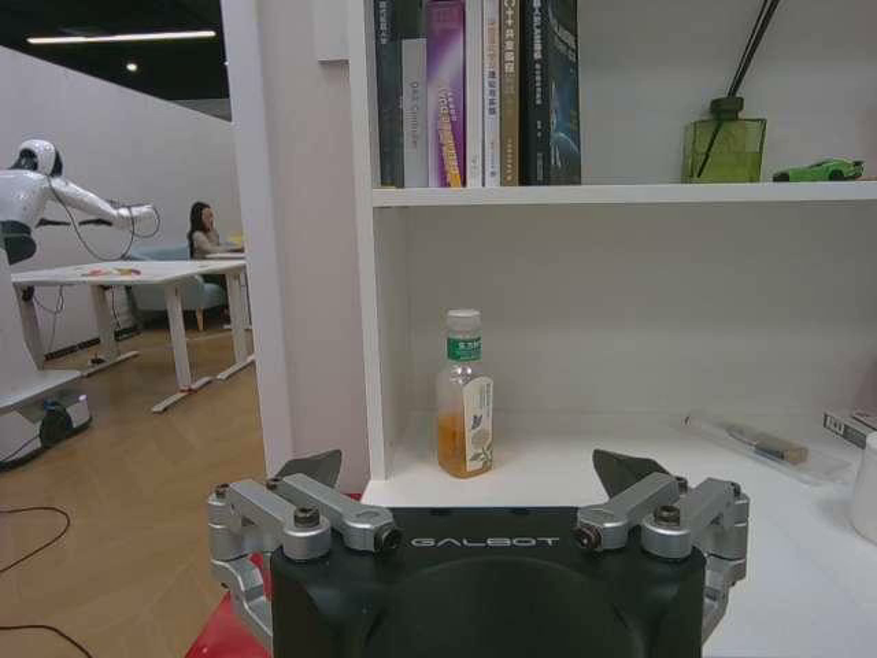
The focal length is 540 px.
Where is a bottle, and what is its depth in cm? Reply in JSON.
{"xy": [463, 391], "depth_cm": 63.5}
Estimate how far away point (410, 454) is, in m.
0.73
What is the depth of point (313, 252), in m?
0.85
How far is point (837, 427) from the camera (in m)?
0.77
